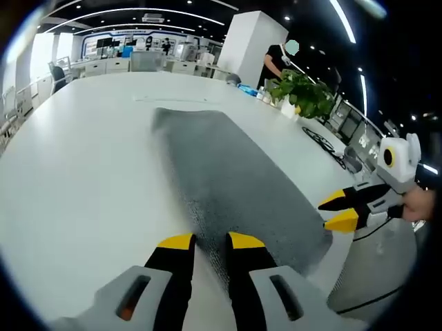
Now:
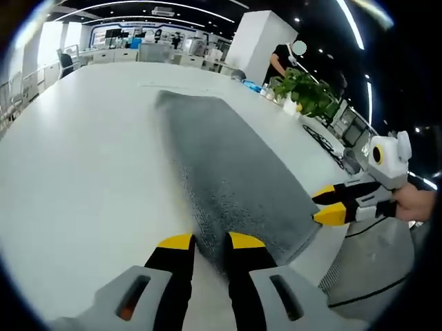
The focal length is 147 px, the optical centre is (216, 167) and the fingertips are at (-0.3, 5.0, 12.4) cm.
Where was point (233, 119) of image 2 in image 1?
[233, 132]
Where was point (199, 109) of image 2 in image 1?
[199, 126]
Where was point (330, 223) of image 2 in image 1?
[340, 230]
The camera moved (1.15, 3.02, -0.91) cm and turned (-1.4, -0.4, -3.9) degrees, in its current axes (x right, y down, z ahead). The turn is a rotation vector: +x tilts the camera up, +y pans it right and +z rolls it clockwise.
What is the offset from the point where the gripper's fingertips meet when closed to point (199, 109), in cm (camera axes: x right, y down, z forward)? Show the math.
Same point in image 1: (199, 126)
Lens distortion: too large to triangulate
Depth by eye ≈ 28.5 cm
Right of the camera ≈ -3.4 cm
Down from the camera ≈ -12.1 cm
From the fingertips = (right, down, depth) - fingertips = (-3.4, -12.1, 28.5) - (-0.3, 5.0, 12.4) = (-3.1, -17.1, 16.1) cm
Is that point where the fingertips would close? no
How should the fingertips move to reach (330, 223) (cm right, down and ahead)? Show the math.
Same point in image 1: (340, 230)
Lens distortion: too large to triangulate
Depth by eye ≈ 14.2 cm
Right of the camera ≈ 15.4 cm
Down from the camera ≈ 7.6 cm
From the fingertips = (right, down, depth) - fingertips = (15.4, 7.6, 14.2) - (-0.3, 5.0, 12.4) = (15.7, 2.6, 1.8) cm
Is that point where the fingertips would close? no
